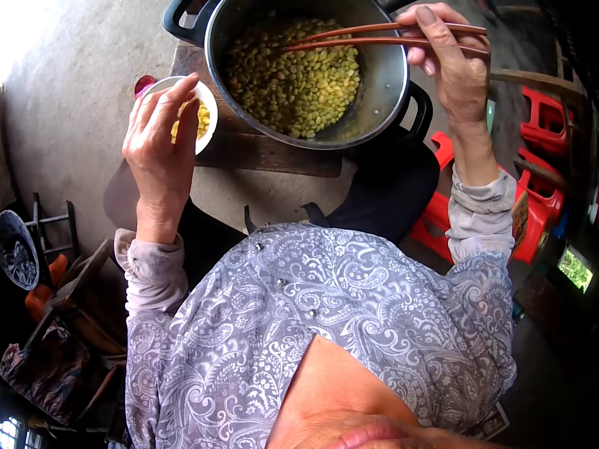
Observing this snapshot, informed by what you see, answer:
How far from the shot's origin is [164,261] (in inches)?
9.22

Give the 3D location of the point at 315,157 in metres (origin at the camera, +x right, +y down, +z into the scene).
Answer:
(0.030, -0.118, 0.397)

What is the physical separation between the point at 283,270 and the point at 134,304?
22.4cm

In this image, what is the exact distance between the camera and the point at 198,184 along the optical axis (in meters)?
0.693

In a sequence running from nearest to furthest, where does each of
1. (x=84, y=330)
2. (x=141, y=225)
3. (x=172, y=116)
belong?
(x=172, y=116) < (x=141, y=225) < (x=84, y=330)

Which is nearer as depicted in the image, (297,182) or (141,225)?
(141,225)

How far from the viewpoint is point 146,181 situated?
17.5 cm

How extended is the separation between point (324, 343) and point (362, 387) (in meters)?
0.054

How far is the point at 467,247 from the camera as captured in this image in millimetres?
256

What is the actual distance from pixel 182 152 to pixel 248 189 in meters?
0.578

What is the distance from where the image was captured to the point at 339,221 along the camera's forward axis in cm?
46.8

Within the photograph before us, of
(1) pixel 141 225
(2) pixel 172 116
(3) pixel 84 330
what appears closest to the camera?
(2) pixel 172 116

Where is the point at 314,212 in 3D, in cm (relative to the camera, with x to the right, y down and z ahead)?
(3.3, -2.6, 50.5)

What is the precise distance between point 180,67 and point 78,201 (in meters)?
0.833

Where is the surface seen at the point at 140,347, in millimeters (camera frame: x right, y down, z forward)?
(-174, 142, 187)

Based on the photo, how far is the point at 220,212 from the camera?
30.02 inches

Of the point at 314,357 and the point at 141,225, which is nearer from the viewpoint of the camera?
the point at 314,357

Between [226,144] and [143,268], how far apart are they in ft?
0.784

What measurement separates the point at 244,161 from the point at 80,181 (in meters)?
0.850

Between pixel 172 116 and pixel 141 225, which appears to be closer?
pixel 172 116

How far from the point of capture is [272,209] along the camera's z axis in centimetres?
80.1

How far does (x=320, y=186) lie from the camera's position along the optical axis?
814 millimetres

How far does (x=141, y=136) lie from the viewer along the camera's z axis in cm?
14.8
